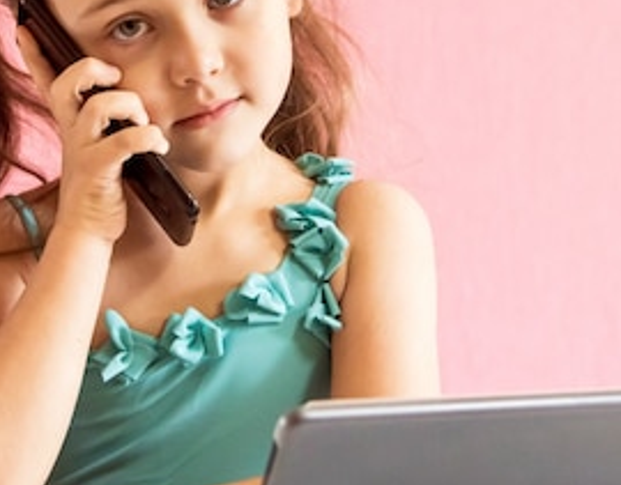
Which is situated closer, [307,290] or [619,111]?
[307,290]

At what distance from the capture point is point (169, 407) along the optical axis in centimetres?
139

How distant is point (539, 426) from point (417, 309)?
1.97 feet

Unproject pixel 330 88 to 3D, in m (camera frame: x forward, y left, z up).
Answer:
(1.58, -0.02, 0.13)

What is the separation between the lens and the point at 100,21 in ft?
4.21

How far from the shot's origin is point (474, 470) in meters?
0.79

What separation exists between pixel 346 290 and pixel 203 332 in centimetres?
11

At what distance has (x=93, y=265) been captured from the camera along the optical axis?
1278 mm

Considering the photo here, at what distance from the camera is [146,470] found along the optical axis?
1389 millimetres

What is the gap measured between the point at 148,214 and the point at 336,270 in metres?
0.14

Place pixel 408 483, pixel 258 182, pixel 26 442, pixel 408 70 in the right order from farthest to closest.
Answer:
pixel 408 70 → pixel 258 182 → pixel 26 442 → pixel 408 483

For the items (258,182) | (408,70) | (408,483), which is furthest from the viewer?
(408,70)

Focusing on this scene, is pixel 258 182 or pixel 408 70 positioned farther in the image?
pixel 408 70

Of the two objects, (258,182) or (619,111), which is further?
(619,111)

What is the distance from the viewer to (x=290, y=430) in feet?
2.42

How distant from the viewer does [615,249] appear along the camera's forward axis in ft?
6.51

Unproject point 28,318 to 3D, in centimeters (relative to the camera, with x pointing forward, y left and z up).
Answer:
(126, 18, -5)

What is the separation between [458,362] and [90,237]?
2.53 ft

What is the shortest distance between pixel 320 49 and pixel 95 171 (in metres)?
0.35

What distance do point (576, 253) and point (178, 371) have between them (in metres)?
0.70

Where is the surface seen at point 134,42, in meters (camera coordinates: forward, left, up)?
(1.29, 0.12, 0.13)

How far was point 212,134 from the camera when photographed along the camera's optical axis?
1.30 metres

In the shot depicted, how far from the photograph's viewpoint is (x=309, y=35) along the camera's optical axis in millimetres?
1577
